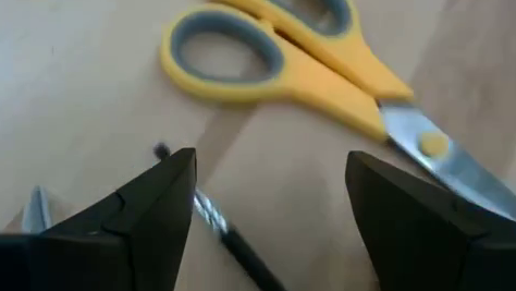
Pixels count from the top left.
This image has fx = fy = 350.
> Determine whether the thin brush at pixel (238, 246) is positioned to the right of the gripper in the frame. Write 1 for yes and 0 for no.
0
